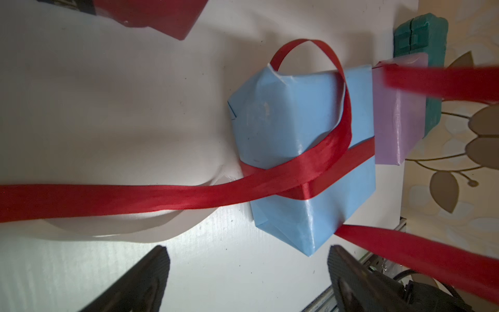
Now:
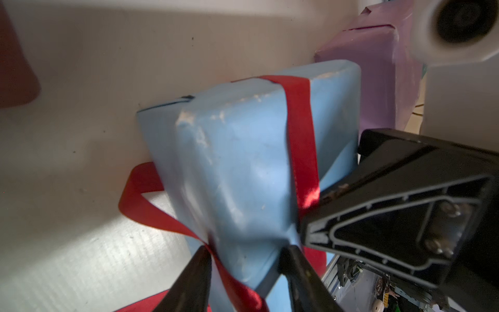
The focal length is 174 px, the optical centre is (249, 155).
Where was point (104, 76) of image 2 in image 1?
[212, 44]
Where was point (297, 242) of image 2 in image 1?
moved
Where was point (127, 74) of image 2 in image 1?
[223, 47]
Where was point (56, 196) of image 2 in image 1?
[168, 100]
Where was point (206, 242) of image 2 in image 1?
moved
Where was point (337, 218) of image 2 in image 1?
moved
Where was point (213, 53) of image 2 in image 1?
[271, 54]
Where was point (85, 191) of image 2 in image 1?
[182, 105]
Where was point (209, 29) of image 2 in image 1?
[272, 39]
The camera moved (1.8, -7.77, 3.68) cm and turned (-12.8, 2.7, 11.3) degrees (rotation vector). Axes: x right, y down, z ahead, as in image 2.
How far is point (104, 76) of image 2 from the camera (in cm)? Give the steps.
Match in image 1: (212, 44)
Lens distortion: small, but non-square pixels can throw off triangulation
Depth ≈ 9.5 cm
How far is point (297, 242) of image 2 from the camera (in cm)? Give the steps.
Match in image 1: it moved, so can't triangulate
Depth ≈ 10.5 cm
